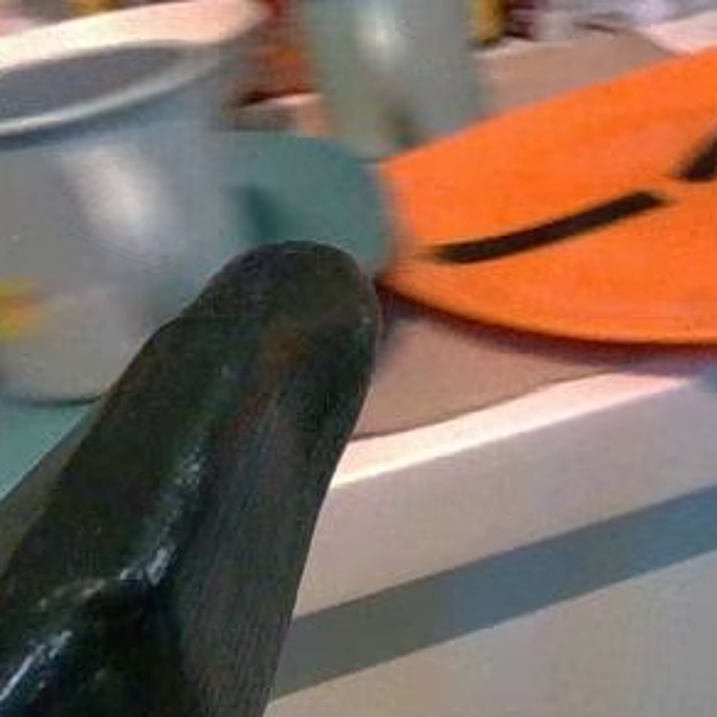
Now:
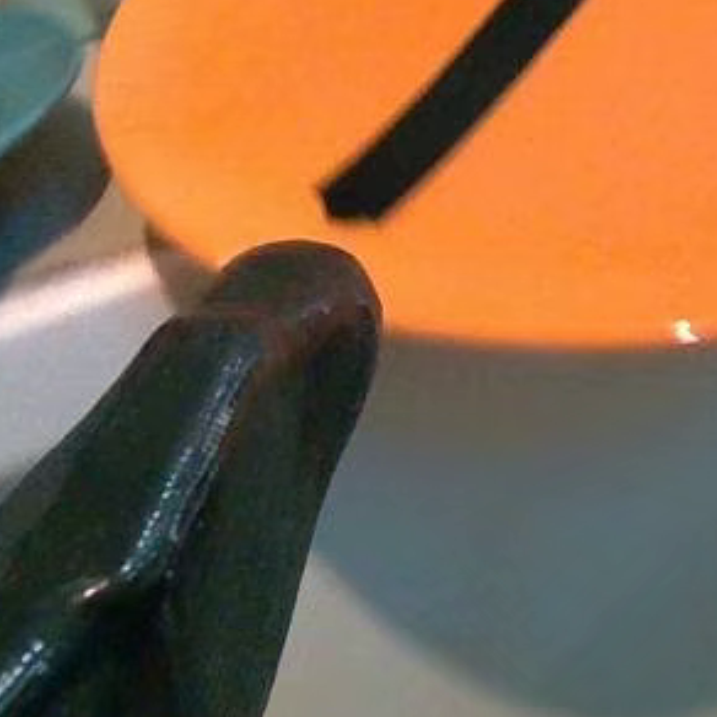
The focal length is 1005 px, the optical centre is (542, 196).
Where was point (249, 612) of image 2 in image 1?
on the gripper
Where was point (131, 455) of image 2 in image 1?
on the gripper
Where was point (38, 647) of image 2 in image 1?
on the gripper
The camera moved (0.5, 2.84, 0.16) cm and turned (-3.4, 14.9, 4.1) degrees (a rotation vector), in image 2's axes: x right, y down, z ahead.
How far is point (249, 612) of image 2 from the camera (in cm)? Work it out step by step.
In image 1: it moves with the camera, so can't triangulate
Depth by eye ≈ 7.2 cm
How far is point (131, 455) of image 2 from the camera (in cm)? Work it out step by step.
In image 1: it moves with the camera, so can't triangulate
Depth by eye ≈ 6.5 cm
